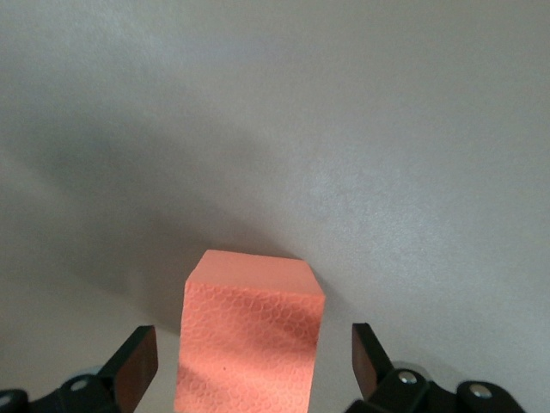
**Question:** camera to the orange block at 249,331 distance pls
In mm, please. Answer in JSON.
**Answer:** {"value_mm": 140}

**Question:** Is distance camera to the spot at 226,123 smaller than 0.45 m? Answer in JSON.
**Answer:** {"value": true}

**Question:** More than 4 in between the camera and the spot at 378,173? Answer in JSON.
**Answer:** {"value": true}

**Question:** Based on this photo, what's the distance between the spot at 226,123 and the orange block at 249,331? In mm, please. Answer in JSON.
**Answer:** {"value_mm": 112}

